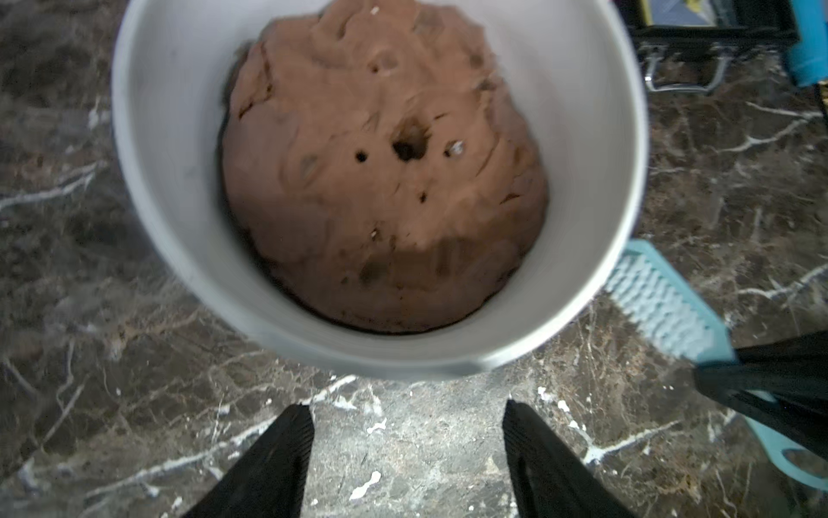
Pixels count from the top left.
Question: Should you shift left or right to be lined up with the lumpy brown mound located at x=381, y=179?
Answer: left

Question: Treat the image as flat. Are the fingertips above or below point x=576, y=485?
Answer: above

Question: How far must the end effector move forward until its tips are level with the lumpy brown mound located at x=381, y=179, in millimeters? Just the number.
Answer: 78

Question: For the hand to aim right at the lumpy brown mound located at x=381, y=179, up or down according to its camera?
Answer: up

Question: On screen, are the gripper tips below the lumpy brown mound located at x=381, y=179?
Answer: yes

